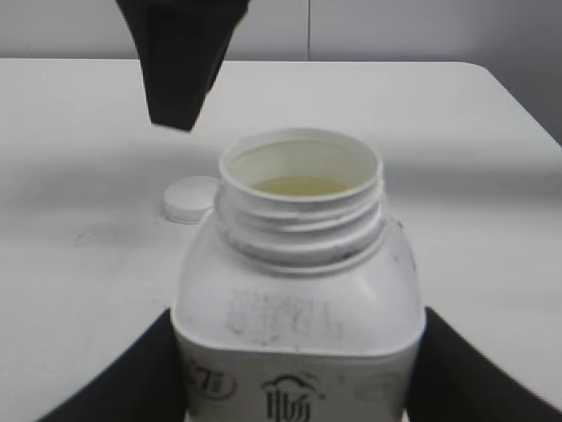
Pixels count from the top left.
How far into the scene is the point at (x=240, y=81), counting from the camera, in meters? About 0.511 m.
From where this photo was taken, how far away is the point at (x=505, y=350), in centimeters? About 21.6 cm.
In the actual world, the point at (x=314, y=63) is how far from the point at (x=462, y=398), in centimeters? About 51.3 cm.
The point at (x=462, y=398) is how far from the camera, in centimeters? About 8.5 cm.
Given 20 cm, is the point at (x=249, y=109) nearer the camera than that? No.
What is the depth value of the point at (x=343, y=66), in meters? About 0.545 m.
